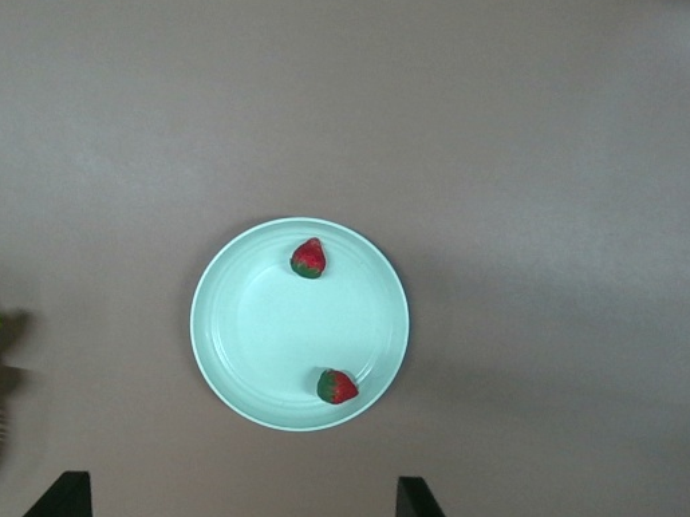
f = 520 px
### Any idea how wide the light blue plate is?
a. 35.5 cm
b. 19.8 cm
b. 19.8 cm

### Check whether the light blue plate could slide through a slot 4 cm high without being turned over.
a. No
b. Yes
b. Yes

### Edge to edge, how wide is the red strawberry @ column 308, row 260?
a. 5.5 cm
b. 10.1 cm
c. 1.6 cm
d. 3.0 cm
d. 3.0 cm

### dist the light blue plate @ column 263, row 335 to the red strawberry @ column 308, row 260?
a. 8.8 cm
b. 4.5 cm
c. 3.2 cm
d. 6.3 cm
a. 8.8 cm

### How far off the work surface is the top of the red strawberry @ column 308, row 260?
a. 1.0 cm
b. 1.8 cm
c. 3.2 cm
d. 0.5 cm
c. 3.2 cm

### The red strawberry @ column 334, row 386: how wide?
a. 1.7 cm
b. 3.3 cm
b. 3.3 cm

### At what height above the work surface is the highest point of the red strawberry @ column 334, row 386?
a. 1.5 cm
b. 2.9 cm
b. 2.9 cm

